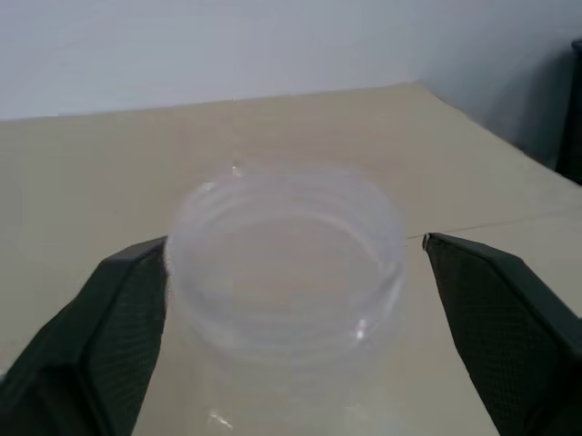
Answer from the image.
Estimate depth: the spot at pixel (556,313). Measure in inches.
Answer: 2.4
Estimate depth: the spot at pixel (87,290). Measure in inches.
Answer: 2.6
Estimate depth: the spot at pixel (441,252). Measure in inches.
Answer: 3.7
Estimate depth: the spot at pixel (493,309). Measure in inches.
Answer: 2.8
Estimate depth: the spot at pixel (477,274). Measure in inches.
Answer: 3.0
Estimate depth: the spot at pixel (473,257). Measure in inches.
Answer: 3.1
